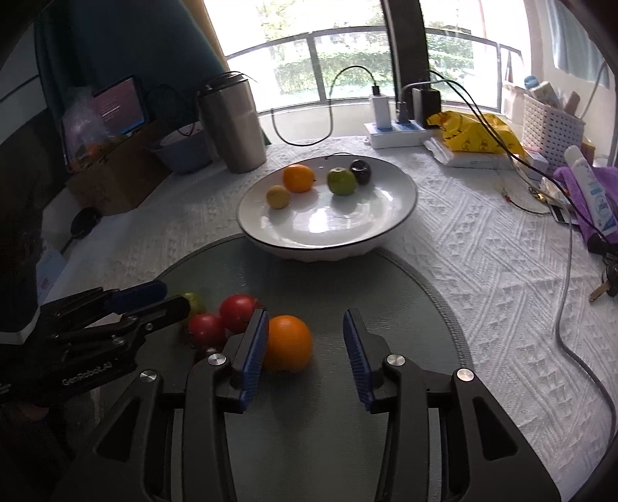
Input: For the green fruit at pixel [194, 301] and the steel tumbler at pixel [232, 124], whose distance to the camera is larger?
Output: steel tumbler
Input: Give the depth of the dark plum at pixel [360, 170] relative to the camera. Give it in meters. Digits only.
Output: 0.247
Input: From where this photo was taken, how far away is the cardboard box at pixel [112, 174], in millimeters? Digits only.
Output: 316
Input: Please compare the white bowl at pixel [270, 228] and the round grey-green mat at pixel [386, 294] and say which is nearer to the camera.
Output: round grey-green mat
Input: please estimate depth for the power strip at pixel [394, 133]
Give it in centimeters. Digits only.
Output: 32.7
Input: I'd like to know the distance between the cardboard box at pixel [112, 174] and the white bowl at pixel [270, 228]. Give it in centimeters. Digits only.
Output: 35.6
